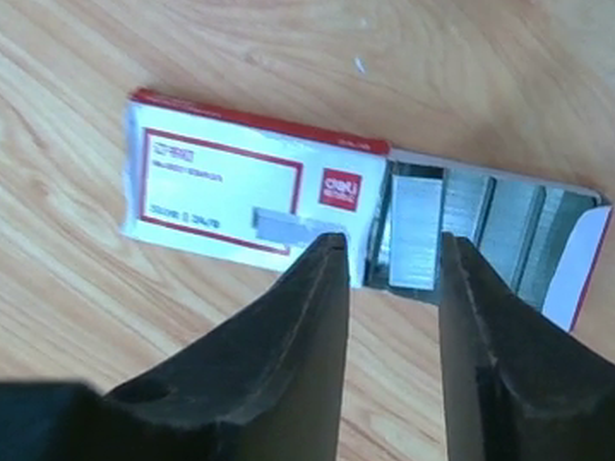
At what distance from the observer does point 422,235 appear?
0.191m

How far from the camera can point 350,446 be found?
0.771 ft

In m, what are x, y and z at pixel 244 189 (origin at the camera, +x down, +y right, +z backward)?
(-0.011, -0.016, -0.193)

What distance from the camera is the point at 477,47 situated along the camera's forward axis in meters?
0.175

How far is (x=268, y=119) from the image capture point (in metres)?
0.193

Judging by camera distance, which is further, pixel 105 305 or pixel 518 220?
pixel 105 305

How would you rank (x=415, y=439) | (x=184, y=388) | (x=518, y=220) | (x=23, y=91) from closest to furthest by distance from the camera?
(x=184, y=388) < (x=518, y=220) < (x=23, y=91) < (x=415, y=439)

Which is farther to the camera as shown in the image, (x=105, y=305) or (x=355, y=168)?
(x=105, y=305)

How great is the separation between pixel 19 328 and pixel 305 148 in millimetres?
117

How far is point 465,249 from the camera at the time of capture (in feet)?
0.428

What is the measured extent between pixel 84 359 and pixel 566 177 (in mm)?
157

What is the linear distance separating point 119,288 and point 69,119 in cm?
5.3

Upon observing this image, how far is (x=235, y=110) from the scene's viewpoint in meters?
0.196

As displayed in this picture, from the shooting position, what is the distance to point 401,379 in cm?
22.1

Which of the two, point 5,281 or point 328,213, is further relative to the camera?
point 5,281

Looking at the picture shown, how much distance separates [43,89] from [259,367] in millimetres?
149

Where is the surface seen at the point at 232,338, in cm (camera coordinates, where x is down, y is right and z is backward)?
(1.3, -0.9, -9.6)

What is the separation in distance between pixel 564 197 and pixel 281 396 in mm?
124

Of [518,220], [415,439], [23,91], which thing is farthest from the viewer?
[415,439]

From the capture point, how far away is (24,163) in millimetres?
218

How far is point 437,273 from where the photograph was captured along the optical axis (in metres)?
0.196

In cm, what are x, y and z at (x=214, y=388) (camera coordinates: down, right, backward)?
(1.6, -0.9, -7.8)

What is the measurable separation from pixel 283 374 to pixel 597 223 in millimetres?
123
